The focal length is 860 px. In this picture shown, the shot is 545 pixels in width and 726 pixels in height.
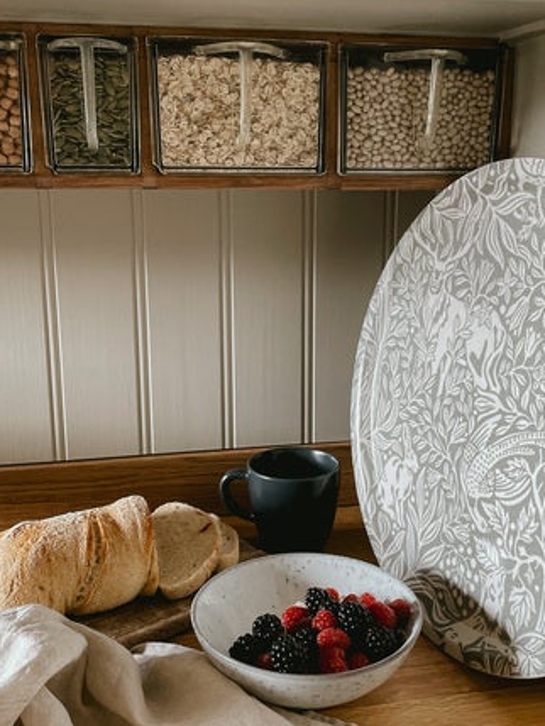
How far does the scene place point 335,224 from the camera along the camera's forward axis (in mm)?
1228

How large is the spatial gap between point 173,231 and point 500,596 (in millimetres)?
638

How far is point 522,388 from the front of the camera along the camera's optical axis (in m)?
0.89

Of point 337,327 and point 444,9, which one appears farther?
point 337,327

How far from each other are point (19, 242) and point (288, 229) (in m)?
0.37

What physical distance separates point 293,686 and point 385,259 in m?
0.66

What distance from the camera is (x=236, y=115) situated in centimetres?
98

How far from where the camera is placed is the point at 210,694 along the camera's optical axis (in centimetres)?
82

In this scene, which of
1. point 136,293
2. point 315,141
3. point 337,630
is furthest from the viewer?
point 136,293

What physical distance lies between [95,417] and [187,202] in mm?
332

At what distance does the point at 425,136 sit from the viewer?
1.03m

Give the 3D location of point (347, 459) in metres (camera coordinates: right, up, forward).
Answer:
(0.11, -0.14, 1.29)

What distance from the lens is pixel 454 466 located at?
0.96 meters

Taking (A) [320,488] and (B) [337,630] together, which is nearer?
(B) [337,630]

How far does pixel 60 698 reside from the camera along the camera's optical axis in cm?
80

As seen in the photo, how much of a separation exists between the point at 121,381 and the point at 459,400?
50 cm

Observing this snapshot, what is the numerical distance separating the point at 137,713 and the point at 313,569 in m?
0.29

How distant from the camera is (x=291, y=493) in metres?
1.07

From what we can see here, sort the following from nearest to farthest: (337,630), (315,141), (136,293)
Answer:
(337,630) → (315,141) → (136,293)

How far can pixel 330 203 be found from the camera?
122 cm

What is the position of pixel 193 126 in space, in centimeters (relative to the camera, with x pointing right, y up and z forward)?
(-9, 27, 98)

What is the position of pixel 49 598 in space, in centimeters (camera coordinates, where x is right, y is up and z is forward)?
(-23, -25, 92)

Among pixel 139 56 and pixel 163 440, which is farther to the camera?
pixel 163 440
